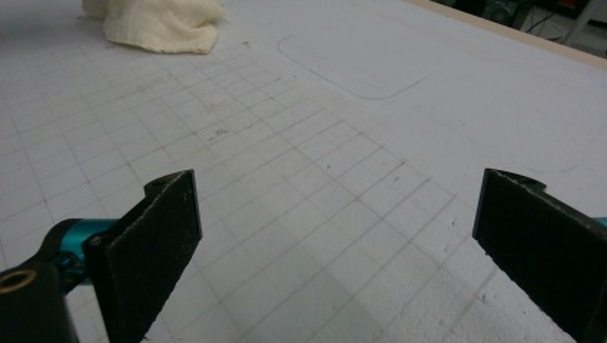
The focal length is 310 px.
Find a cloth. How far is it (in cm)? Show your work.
Location: (159, 25)
Endpoints: (103, 26), (214, 26)
Apparent span = 214 - 103 = 111 px
True span: about 11.0 cm
Depth = focal length * true span / apparent span = 310 * 11.0 / 111 = 30.7 cm
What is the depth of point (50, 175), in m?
0.195
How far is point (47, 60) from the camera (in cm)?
29.2
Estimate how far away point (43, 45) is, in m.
0.312
